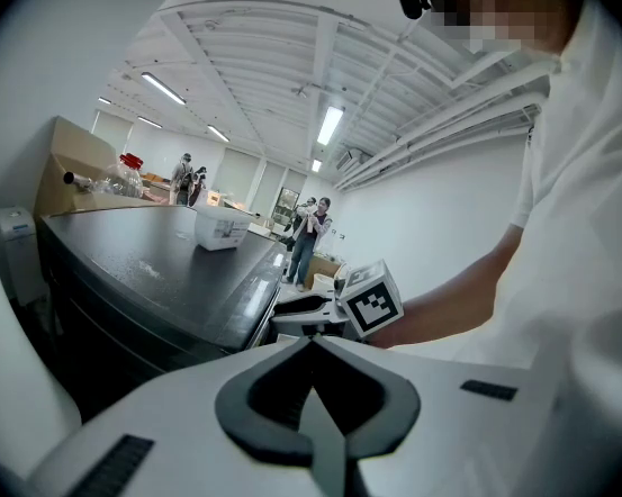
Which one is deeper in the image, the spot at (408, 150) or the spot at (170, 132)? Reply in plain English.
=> It would be the spot at (170, 132).
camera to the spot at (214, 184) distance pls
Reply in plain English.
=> The depth is 433cm.
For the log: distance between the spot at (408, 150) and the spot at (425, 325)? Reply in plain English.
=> Best guess: 228cm.
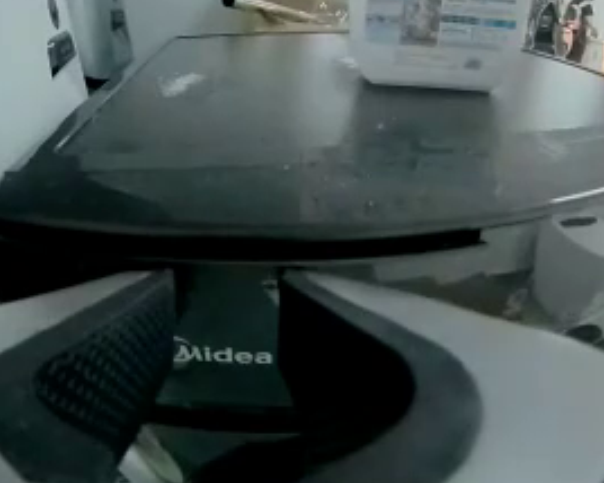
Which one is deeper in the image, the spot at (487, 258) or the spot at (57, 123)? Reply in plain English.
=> It would be the spot at (57, 123).
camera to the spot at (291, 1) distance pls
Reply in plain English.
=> The depth is 101cm.
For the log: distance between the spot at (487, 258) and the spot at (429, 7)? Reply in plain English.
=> Best guess: 19cm.
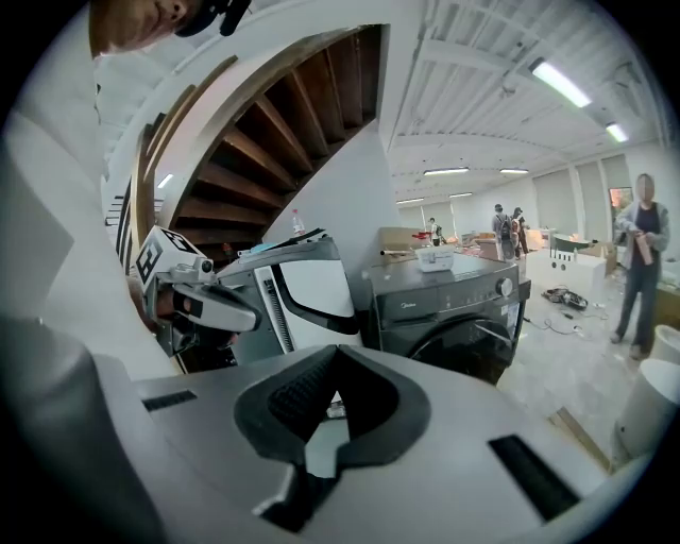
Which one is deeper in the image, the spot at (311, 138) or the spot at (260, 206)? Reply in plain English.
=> It would be the spot at (260, 206).
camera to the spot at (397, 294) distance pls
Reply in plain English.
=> The depth is 50cm.
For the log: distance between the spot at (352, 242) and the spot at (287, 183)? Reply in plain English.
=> Best guess: 99cm.
